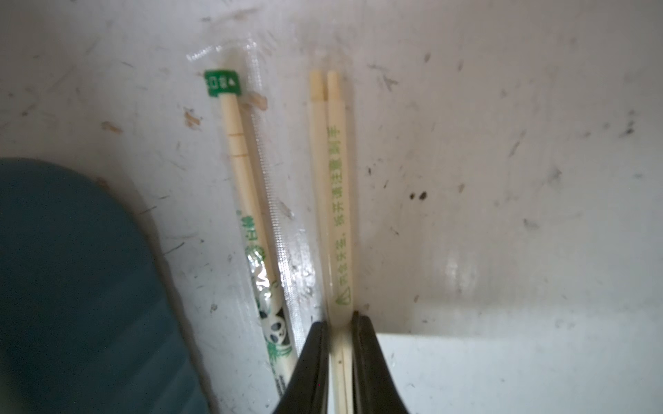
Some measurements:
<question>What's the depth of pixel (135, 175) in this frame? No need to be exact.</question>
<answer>Around 9 centimetres.</answer>
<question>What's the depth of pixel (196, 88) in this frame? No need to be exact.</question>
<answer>Around 7 centimetres.</answer>
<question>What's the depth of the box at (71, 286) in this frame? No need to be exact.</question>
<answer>Around 7 centimetres.</answer>
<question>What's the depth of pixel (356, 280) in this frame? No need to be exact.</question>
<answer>Around 9 centimetres.</answer>
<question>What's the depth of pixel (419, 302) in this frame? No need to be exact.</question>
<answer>Around 9 centimetres.</answer>
